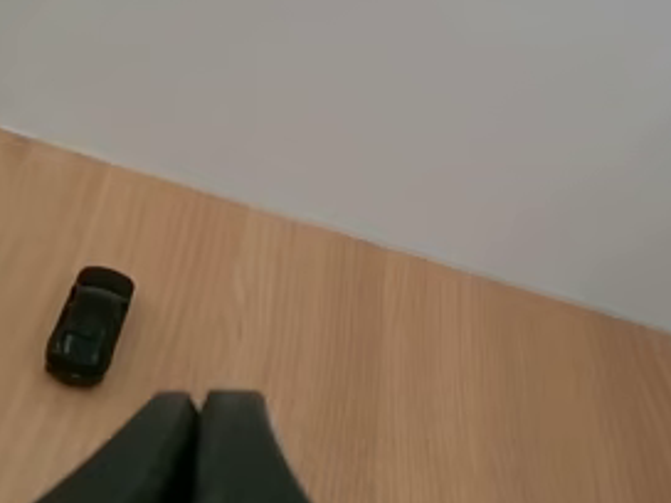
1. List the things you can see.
A small black toy car, a wood-grain surface, a plain pale area behind it and the dark gripper tips.
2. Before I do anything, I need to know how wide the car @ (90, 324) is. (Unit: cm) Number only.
2.7
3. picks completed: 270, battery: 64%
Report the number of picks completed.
270 picks
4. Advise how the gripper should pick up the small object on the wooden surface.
Grip it gently by its long sides.
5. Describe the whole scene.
A small, glossy black toy car sits toward the left of a light brown wood-grain surface. A plain pale grey area fills the upper part of the view beyond the slanting edge of the wood. Dark gripper fingers reach in from the bottom, and the rest of the surface is empty.
